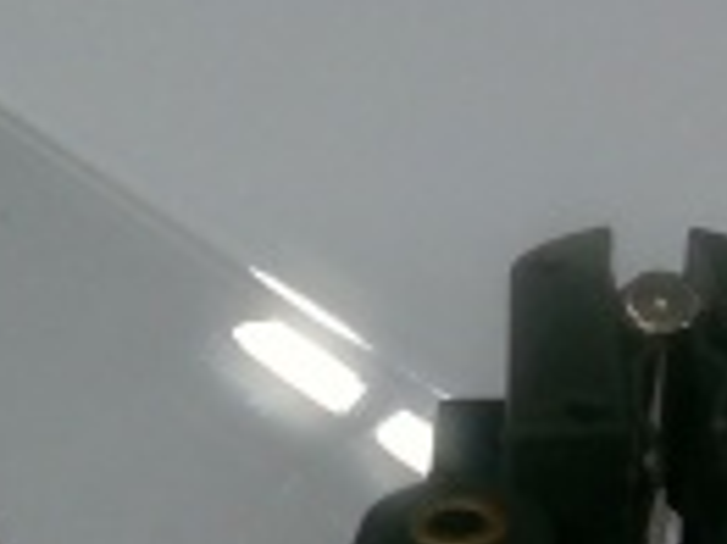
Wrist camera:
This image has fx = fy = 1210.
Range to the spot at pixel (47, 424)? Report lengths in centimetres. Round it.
18 centimetres.

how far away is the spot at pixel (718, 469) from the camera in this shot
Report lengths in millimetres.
77 millimetres.

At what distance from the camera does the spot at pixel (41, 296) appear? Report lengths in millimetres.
193 millimetres.

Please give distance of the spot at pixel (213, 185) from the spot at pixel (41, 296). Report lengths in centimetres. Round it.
3 centimetres.

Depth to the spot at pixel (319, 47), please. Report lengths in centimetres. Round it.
22 centimetres.

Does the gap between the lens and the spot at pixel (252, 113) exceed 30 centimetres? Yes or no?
No.

